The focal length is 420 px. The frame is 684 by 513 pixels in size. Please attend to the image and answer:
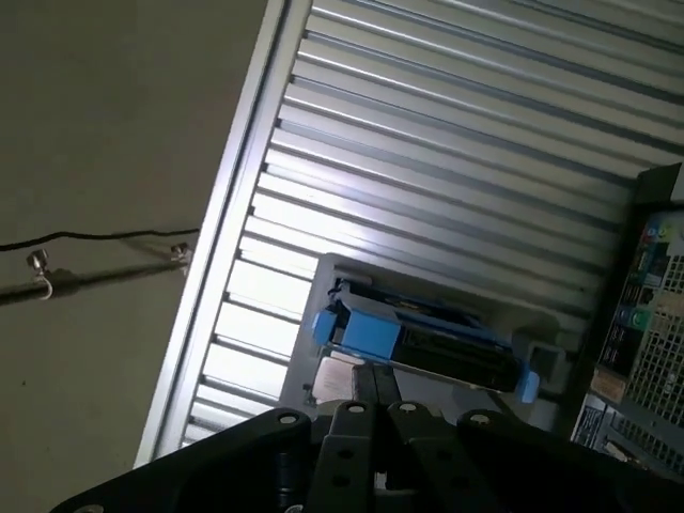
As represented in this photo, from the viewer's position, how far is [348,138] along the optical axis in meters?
0.366

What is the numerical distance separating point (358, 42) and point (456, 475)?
363 mm

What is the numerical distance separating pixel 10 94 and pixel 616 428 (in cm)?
152.9

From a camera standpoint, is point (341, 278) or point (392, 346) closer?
point (392, 346)

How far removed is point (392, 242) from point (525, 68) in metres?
0.186

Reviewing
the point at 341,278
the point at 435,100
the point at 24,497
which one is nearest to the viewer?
the point at 341,278

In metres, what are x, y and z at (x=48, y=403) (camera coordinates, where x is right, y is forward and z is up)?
(-0.847, 1.202, -0.409)

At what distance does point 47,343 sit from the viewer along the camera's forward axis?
1191 millimetres

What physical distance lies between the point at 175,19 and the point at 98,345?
93.2 centimetres

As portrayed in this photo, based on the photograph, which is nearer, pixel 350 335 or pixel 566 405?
pixel 350 335

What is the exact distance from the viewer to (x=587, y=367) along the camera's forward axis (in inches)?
14.14

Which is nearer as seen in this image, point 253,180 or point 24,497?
point 253,180

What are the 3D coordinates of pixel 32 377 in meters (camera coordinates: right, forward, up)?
(-0.890, 1.197, -0.333)

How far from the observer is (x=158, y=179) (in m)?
1.156

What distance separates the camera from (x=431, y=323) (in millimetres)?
245

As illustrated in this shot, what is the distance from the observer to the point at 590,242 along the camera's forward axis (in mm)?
365

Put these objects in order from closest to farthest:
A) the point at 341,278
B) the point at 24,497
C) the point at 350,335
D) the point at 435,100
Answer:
the point at 350,335
the point at 341,278
the point at 435,100
the point at 24,497

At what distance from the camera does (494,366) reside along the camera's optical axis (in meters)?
0.219

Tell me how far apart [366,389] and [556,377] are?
0.292 metres

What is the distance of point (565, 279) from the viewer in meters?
0.368

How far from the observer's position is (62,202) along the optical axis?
1.168 meters

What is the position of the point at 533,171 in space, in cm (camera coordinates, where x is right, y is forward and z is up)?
(16.5, 36.3, 7.8)

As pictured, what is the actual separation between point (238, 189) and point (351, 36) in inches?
6.45
